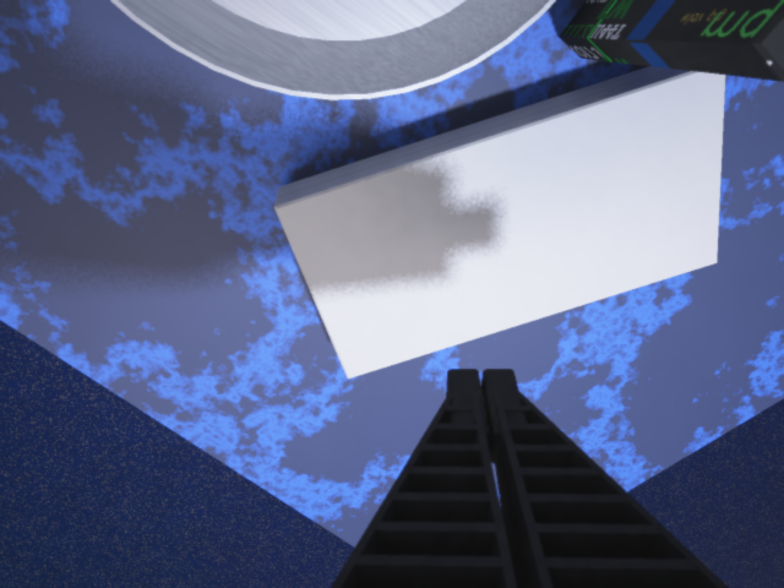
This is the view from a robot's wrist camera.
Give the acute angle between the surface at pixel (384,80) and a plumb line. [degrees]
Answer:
51°
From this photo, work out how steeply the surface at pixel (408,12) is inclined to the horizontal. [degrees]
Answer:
0°
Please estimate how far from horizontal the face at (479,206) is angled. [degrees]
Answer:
0°
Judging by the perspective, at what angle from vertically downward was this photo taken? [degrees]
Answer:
29°
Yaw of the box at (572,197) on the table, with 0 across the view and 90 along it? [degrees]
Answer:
16°
